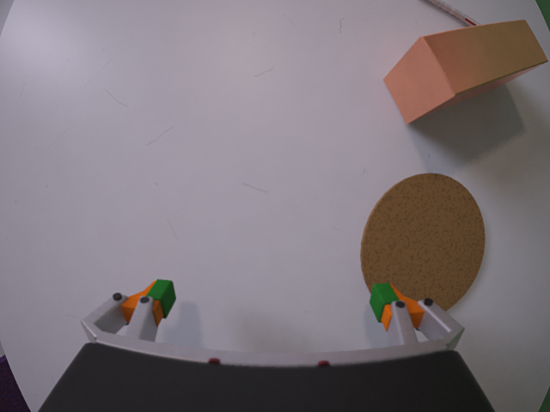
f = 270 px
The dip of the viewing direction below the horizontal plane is 89°.
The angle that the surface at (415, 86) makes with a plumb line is 0°.
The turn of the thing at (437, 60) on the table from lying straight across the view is 25°.
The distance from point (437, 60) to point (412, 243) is 10 cm.
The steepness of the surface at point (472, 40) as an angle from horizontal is 0°.
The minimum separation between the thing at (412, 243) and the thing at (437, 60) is 3 cm.
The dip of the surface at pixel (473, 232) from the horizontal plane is 0°.
